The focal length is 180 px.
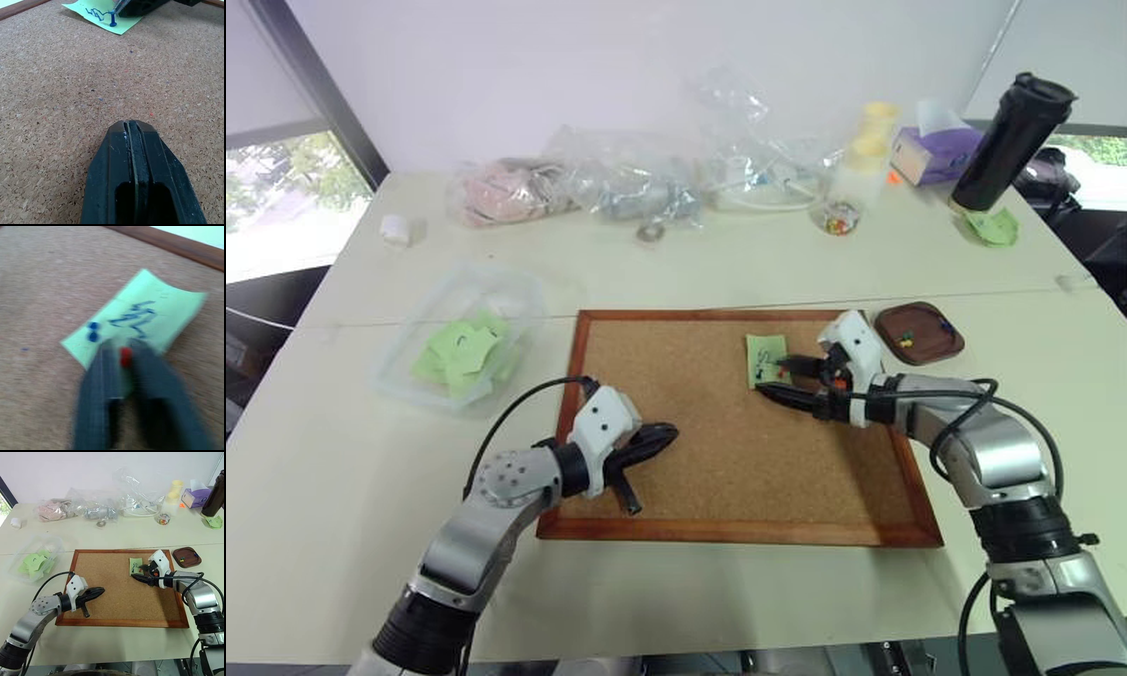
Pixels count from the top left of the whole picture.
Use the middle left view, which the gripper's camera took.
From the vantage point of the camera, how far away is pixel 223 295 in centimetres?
11.5

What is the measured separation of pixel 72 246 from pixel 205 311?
135 millimetres

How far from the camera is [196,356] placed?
98 millimetres

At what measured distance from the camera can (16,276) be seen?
16.4 centimetres

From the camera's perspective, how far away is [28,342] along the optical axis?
0.121 metres

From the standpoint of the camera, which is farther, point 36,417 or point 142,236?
point 142,236

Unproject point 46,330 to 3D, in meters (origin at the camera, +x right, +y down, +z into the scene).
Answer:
(-0.046, -0.005, 0.124)

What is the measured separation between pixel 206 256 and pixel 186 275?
23 mm

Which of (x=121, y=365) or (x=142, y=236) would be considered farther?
(x=142, y=236)

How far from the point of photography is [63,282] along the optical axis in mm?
148

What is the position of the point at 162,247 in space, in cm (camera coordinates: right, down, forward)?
(4.0, -7.3, 14.9)

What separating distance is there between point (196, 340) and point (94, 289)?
0.258 ft

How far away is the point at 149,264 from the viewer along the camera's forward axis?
0.142 m

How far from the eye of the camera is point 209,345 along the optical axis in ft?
0.328

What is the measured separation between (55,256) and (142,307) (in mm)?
108

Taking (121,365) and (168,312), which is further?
(168,312)

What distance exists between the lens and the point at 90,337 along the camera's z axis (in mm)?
114
